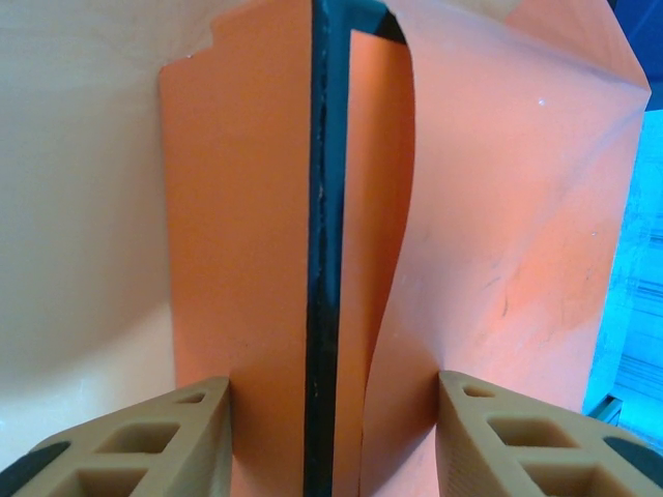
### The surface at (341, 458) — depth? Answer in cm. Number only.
6.8

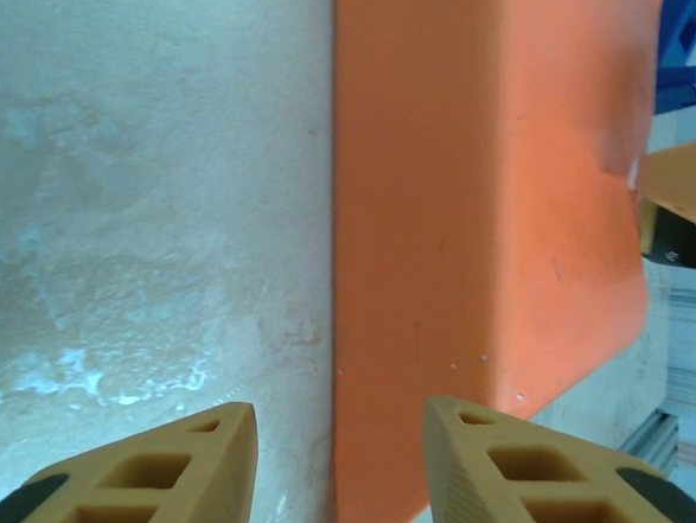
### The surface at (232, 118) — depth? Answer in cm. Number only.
14.9

